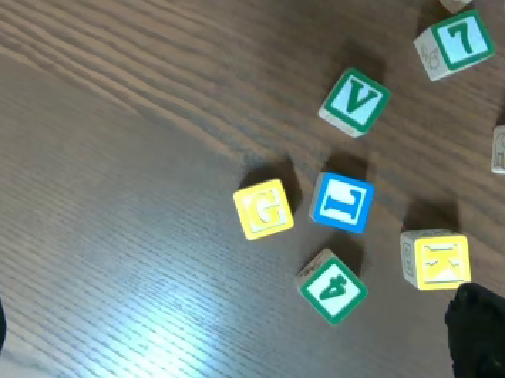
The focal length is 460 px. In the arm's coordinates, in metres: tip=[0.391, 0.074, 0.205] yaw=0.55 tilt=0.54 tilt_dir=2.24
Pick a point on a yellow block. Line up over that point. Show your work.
Yellow block: pixel (261, 199)
Spot straight below the gripper: (240, 228)
Offset right in the image ≈ 0.013 m
Offset up in the image ≈ 0.017 m
Image right, in the arm's axes = (cos(yaw), sin(yaw)) = (cos(0.55), sin(0.55)) = (0.853, 0.523)
Image up, in the arm's axes = (-sin(yaw), cos(yaw)) = (-0.523, 0.853)
Move = offset right × image right + offset up × image up = 0.013 × (0.853, 0.523) + 0.017 × (-0.523, 0.853) = (0.002, 0.021) m
Goal = tip + move = (0.391, 0.074) + (0.002, 0.021) = (0.393, 0.095) m
Length of the move = √(0.002² + 0.021²) = 0.021 m
Lined up before moving (within 0.02 m)? 0.021 ≥ 0.02, so no
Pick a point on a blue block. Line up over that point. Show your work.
Blue block: pixel (342, 199)
Spot straight below the gripper: (240, 228)
Offset right in the image ≈ 0.060 m
Offset up in the image ≈ 0.017 m
Image right, in the arm's axes = (cos(yaw), sin(yaw)) = (cos(0.55), sin(0.55)) = (0.853, 0.523)
Image up, in the arm's axes = (-sin(yaw), cos(yaw)) = (-0.523, 0.853)
Move = offset right × image right + offset up × image up = 0.060 × (0.853, 0.523) + 0.017 × (-0.523, 0.853) = (0.042, 0.046) m
Goal = tip + move = (0.391, 0.074) + (0.042, 0.046) = (0.433, 0.120) m
Length of the move = √(0.042² + 0.046²) = 0.062 m
Lined up before moving (within 0.02 m)? 0.062 ≥ 0.02, so no
